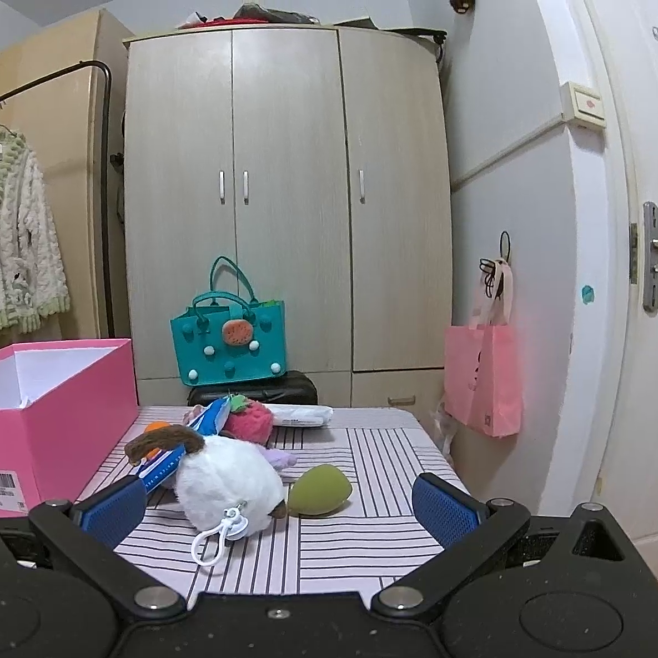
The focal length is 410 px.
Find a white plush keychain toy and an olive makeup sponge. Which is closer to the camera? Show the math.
White plush keychain toy: pixel (229, 486), depth ≈ 27.7 cm
Olive makeup sponge: pixel (320, 492), depth ≈ 32.8 cm
Compare the depths: 27.7 < 32.8
Closer: white plush keychain toy
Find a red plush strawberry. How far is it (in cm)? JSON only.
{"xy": [249, 421], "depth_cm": 38.7}
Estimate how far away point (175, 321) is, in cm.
108.2
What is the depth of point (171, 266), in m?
1.222
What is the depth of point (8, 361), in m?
0.524
